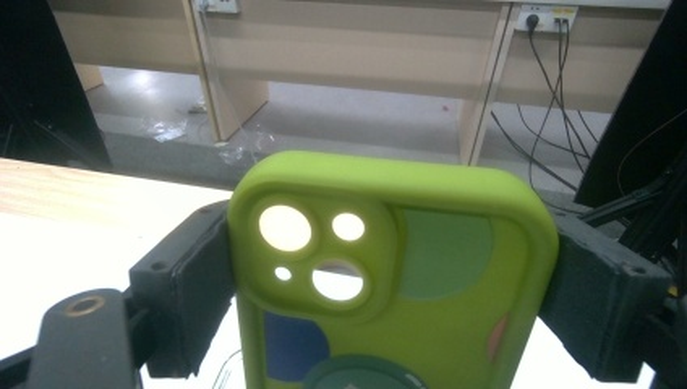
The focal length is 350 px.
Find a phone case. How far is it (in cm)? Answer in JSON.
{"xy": [394, 253], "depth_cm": 8.1}
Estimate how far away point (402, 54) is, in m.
1.353
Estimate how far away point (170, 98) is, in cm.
213.5
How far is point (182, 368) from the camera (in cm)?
6.9
